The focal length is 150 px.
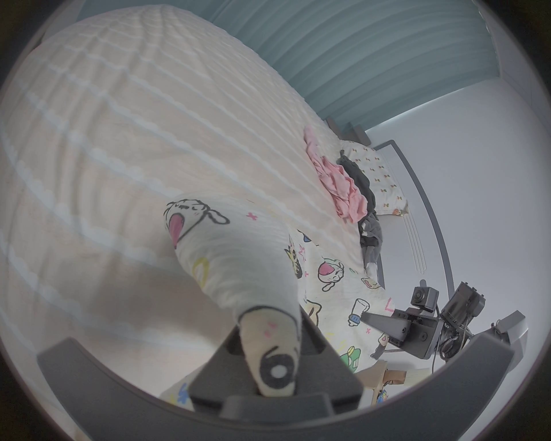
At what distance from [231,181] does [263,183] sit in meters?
0.070

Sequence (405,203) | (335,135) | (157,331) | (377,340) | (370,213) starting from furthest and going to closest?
(335,135)
(405,203)
(370,213)
(377,340)
(157,331)

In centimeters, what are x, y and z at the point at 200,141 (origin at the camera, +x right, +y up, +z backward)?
(-11.8, 12.5, -20.4)

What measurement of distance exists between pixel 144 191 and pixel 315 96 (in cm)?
150.9

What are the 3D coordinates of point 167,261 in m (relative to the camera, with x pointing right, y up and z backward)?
(-0.107, -0.041, -0.126)

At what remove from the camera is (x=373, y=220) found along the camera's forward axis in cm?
66.8

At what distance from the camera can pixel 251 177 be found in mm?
261

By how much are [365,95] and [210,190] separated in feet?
5.495

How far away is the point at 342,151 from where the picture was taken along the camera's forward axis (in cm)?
84.5

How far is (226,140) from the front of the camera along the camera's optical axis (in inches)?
9.64

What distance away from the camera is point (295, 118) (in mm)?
552

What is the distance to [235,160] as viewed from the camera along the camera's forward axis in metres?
0.246

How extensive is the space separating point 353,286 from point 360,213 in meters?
0.443

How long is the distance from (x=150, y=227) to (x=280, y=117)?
500mm

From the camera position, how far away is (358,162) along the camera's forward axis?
0.933m

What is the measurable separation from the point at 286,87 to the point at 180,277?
3.205 ft

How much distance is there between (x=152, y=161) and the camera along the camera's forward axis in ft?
0.475

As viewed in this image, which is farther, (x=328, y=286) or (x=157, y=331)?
(x=328, y=286)

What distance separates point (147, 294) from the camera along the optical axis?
0.101 meters

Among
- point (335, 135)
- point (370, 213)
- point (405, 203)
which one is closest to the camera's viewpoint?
point (370, 213)

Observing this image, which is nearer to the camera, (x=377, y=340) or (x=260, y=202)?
(x=377, y=340)

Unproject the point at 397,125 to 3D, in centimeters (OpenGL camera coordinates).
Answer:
(121.9, 94.4, -104.6)

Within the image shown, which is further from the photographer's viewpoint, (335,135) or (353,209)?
(335,135)
